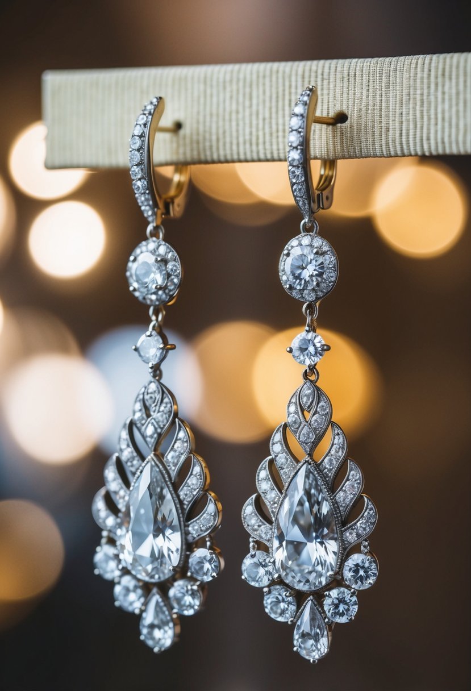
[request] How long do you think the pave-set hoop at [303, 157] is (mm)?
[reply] ~15 mm
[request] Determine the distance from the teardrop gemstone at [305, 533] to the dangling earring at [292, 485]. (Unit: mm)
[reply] ~6 mm
